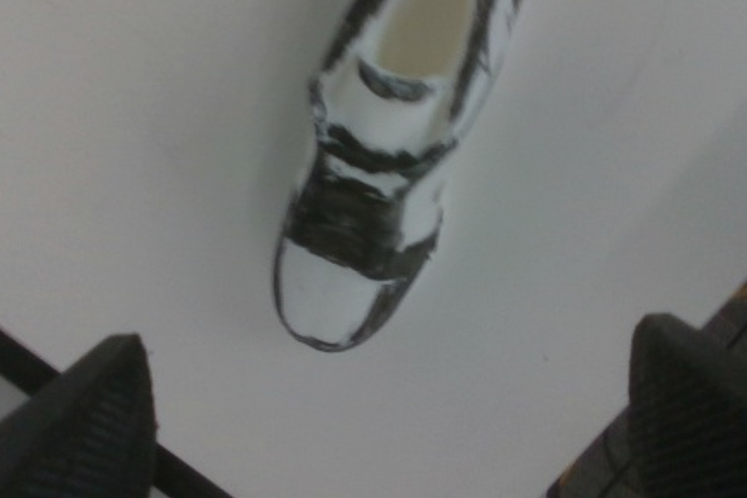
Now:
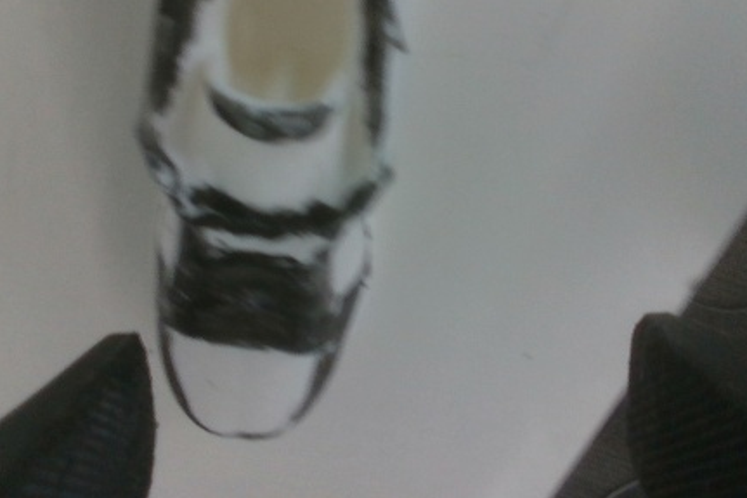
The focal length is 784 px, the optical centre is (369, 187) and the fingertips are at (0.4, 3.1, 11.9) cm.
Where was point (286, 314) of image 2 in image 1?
[366, 240]
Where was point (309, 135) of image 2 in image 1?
[411, 101]
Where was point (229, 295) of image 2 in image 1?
[332, 215]
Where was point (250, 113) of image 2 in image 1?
[378, 76]
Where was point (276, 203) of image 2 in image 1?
[379, 146]
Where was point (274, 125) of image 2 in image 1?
[390, 87]
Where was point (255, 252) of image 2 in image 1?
[357, 180]
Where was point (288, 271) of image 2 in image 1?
[375, 203]
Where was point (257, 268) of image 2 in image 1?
[355, 196]
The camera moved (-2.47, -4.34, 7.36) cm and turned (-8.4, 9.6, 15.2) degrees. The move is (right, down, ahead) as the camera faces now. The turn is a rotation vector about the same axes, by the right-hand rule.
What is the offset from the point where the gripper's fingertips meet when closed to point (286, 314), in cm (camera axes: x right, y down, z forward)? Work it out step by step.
In image 1: (366, 240)
Lens distortion: small
Without the rotation = (366, 240) rotated by (8.4, -9.6, -15.2) degrees = (234, 142)
Disparity in y = 142 − 314 = -172 px
Pixels from centre = 142 − 187 = -45 px
Depth = (focal length × move down − pixels from centre × move ahead) ÷ disparity = (784 × (-4.34) − (-45) × 7.36) ÷ (-172) = (-3402.56 − (-331.2)) ÷ (-172) = -3071.36 ÷ (-172) = 17.9 cm
Right of the camera = (x − centre x) × depth ÷ focal length = (286 − 369) × 17.9 ÷ 784 = -1.9 cm
Down from the camera = (y − centre y) × depth ÷ focal length = (314 − 187) × 17.9 ÷ 784 = 2.9 cm
From the fingertips = (right, down, depth) − fingertips = (-1.9, 2.9, 17.9) − (0.4, 3.1, 11.9) = (-2.3, -0.2, 6.0) cm
Would the fingertips close on that exact spot? no
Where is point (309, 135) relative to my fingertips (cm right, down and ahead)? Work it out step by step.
In image 1: (411, 101)
Lens distortion: small
Without the rotation = (411, 101) rotated by (8.4, -9.6, -15.2) degrees = (239, -9)
Disparity in y = -9 − 135 = -144 px
Pixels from centre = -9 − 187 = -196 px
Depth = (focal length × move down − pixels from centre × move ahead) ÷ disparity = (784 × (-4.34) − (-196) × 7.36) ÷ (-144) = (-3402.56 − (-1442.56)) ÷ (-144) = -1960 ÷ (-144) = 13.6 cm
Right of the camera = (x − centre x) × depth ÷ focal length = (309 − 369) × 13.6 ÷ 784 = -1.0 cm
Down from the camera = (y − centre y) × depth ÷ focal length = (135 − 187) × 13.6 ÷ 784 = -0.9 cm
From the fingertips = (right, down, depth) − fingertips = (-1.0, -0.9, 13.6) − (0.4, 3.1, 11.9) = (-1.4, -4.0, 1.7) cm
Would the fingertips close on that exact spot? no
